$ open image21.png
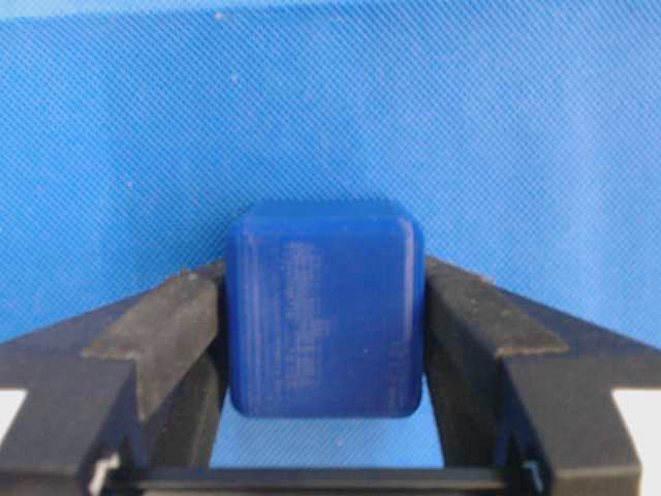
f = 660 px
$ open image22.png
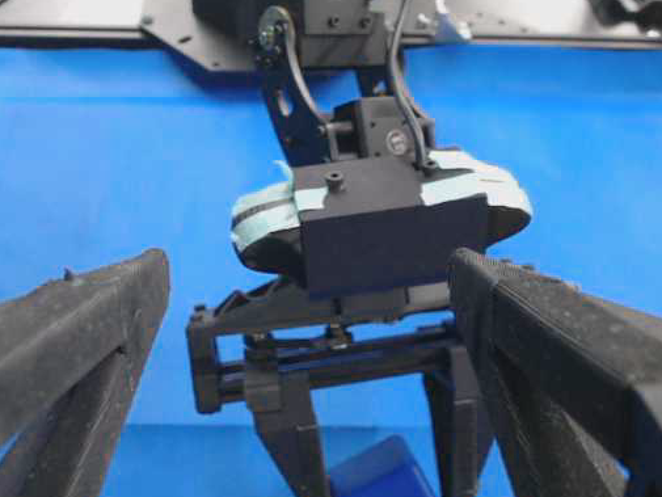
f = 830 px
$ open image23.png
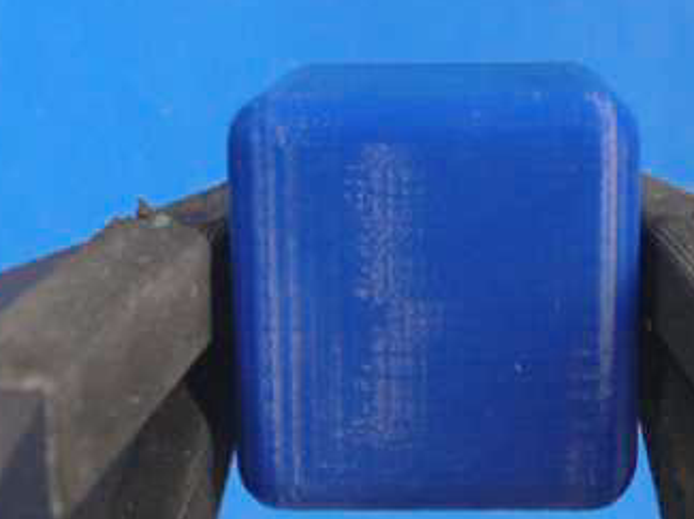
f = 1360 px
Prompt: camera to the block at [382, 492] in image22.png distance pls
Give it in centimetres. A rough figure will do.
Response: approximately 34 centimetres

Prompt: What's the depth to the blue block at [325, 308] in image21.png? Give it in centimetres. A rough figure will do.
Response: approximately 12 centimetres

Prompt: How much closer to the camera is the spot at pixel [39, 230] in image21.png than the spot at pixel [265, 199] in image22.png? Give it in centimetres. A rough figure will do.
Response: 10 centimetres

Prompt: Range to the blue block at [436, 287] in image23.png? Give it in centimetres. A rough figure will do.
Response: approximately 13 centimetres

